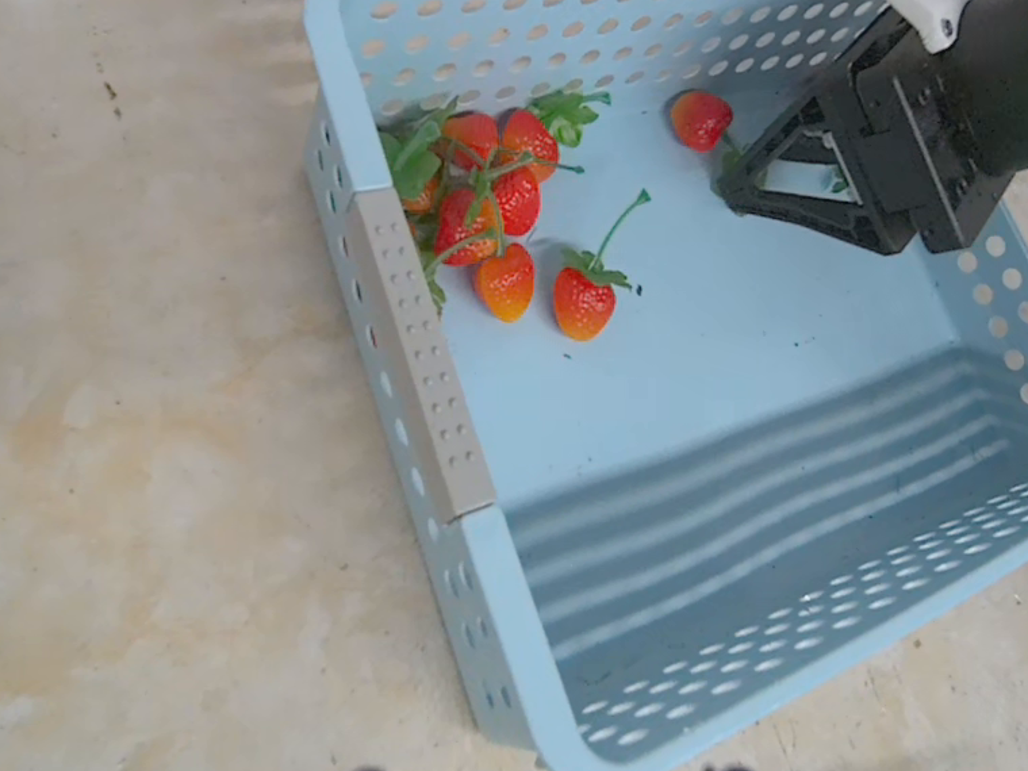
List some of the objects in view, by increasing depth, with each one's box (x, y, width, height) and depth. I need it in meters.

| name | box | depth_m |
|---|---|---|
| red strawberry | [436, 185, 66, 83] | 0.301 |
| red strawberry | [475, 245, 62, 77] | 0.304 |
| red strawberry | [553, 189, 98, 152] | 0.314 |
| red strawberry | [492, 166, 49, 72] | 0.316 |
| red strawberry | [442, 112, 57, 58] | 0.317 |
| red strawberry | [499, 110, 61, 70] | 0.327 |

